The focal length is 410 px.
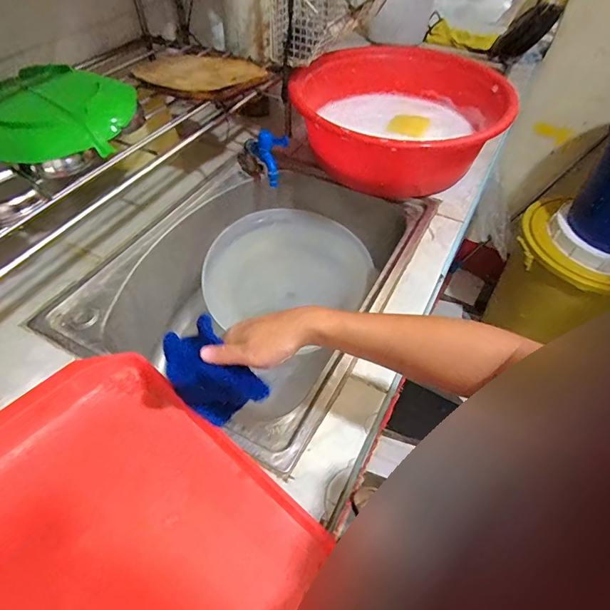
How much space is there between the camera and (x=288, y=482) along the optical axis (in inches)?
18.63

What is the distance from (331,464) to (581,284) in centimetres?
108.0

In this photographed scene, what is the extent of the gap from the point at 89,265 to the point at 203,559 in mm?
489

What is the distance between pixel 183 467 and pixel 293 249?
0.544 m

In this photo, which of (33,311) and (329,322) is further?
(33,311)

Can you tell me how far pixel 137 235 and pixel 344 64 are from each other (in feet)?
1.974

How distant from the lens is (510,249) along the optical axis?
1426 millimetres

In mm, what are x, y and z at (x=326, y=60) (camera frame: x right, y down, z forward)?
(48, -559, 944)

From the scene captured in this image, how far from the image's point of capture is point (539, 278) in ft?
4.338

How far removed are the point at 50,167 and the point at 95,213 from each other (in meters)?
0.173

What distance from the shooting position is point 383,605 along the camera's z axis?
15.52 inches

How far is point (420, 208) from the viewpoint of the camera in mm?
801

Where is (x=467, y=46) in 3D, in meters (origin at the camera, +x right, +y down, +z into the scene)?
(0.539, -0.856, 1.370)

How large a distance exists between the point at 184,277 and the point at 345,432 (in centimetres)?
49.1

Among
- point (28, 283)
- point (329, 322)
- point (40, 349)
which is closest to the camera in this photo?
point (329, 322)

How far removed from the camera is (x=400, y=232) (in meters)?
0.796

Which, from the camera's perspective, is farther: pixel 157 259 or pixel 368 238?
pixel 368 238

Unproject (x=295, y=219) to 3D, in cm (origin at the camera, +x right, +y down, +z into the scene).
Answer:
(-2.1, -19.0, 91.4)

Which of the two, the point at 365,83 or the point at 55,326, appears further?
the point at 365,83

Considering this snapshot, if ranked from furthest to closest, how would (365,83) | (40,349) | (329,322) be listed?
(365,83) → (40,349) → (329,322)

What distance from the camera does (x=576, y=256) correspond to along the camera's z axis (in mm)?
1212

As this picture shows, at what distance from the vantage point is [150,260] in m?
0.765

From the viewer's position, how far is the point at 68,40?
842 millimetres
